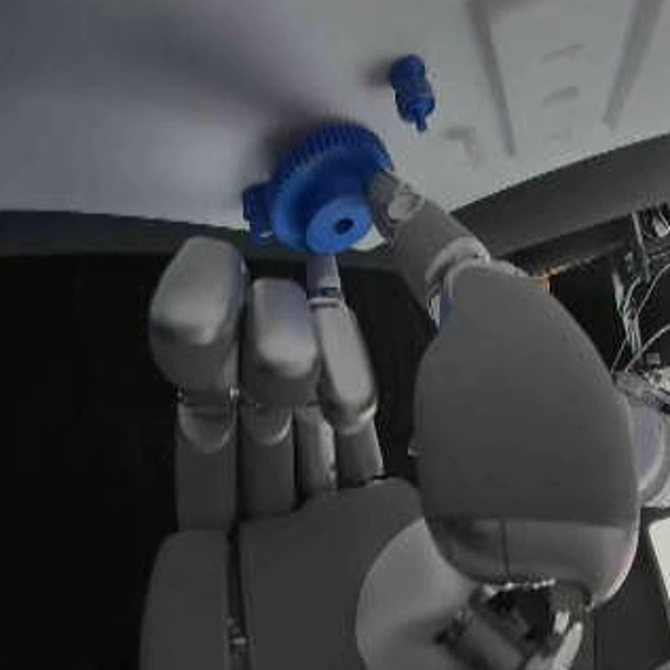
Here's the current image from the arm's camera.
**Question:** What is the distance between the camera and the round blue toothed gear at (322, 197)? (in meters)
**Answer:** roughly 0.112 meters

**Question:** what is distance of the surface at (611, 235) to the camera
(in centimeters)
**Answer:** roughly 70.7 centimeters

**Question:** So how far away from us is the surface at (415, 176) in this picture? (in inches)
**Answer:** roughly 6.2 inches

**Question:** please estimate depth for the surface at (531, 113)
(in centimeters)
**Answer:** roughly 9.4 centimeters

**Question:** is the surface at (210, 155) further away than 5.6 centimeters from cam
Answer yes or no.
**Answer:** yes

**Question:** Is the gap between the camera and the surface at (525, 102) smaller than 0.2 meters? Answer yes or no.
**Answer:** yes

